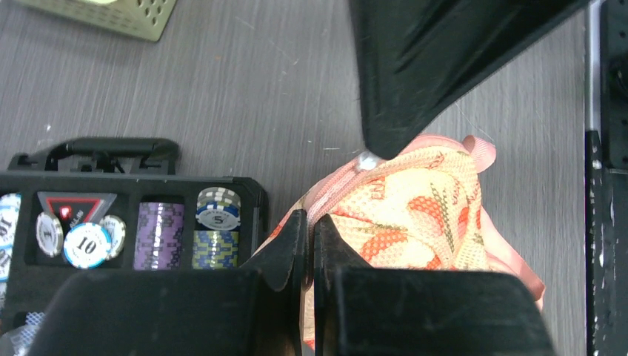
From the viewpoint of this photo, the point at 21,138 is 366 millimeters away.
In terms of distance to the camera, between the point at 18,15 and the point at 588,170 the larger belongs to the point at 18,15.
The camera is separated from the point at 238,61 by 370 millimeters.
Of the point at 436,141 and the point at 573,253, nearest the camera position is the point at 436,141.
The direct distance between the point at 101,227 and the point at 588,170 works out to 485 millimeters.
